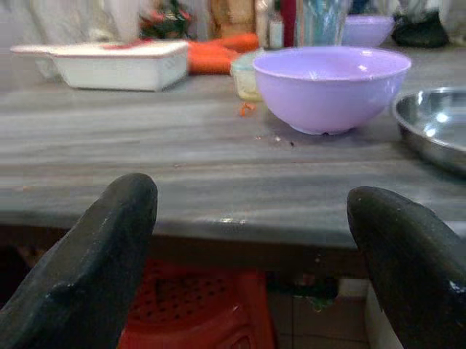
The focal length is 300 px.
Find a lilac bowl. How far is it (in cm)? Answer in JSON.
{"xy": [330, 86], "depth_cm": 22.2}
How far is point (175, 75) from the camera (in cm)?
46.1
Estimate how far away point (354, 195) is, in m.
0.097
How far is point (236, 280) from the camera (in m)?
0.471
